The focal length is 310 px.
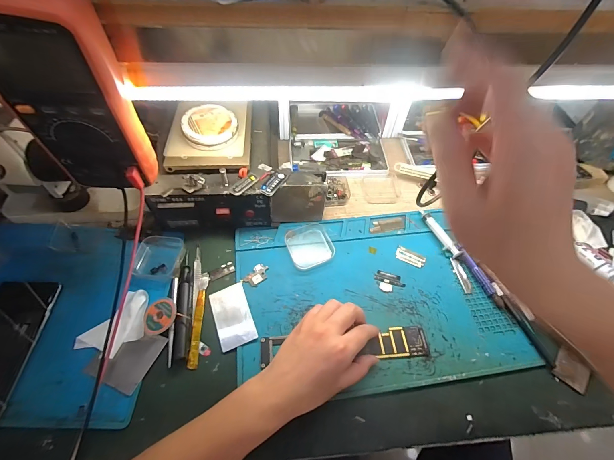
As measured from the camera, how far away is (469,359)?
37.2 cm

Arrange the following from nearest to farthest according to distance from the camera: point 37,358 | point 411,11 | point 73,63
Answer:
point 73,63 → point 411,11 → point 37,358

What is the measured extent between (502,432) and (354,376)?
0.169 metres

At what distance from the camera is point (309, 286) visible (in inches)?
16.63

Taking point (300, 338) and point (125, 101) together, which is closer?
point (125, 101)

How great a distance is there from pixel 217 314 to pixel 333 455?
0.670 feet

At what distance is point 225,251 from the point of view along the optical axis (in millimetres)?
455

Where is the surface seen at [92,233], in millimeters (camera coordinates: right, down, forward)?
(-315, 5, 451)

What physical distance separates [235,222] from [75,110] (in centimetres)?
23.7

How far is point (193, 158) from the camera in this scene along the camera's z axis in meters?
0.411

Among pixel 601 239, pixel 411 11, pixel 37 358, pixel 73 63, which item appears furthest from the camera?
pixel 601 239

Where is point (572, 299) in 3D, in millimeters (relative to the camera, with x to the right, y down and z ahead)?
(147, 38, 171)

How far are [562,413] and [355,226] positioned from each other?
1.066 ft

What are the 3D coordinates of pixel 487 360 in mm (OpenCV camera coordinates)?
(219, 159, 373)

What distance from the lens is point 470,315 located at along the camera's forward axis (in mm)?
406

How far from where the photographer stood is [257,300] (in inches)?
16.00

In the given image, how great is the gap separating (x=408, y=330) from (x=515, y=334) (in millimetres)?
136

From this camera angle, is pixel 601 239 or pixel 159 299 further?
pixel 601 239

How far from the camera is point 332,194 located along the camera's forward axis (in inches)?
19.78

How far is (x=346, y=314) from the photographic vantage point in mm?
343

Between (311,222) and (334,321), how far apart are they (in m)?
0.176

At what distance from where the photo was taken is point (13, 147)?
316 millimetres

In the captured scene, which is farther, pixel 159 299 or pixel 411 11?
pixel 159 299
